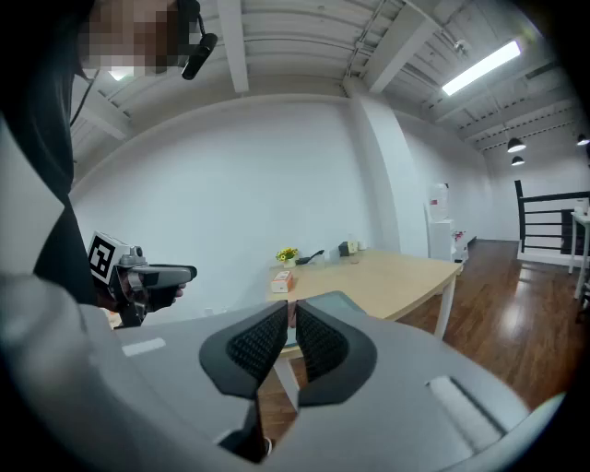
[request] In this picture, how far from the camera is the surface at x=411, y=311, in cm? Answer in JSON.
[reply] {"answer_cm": 38.5}
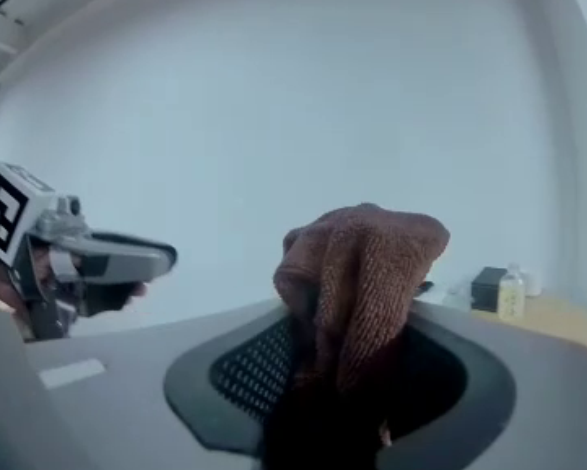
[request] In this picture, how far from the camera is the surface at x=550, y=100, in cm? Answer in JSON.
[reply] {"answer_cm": 62.5}
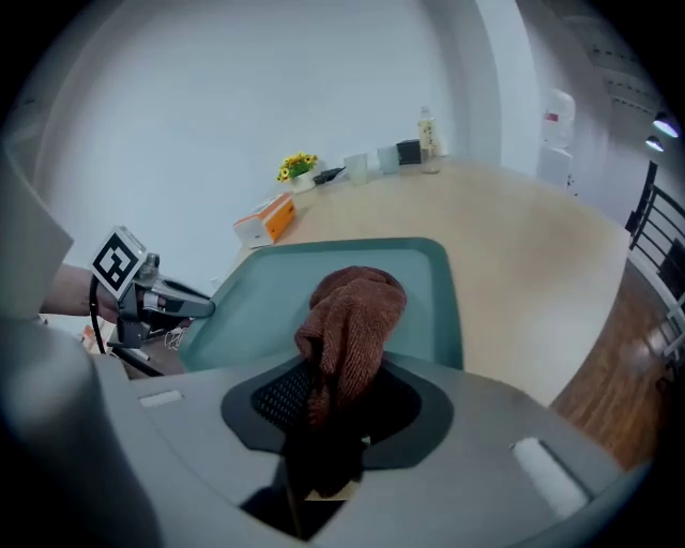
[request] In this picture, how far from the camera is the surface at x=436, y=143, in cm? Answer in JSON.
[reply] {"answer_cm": 61.8}
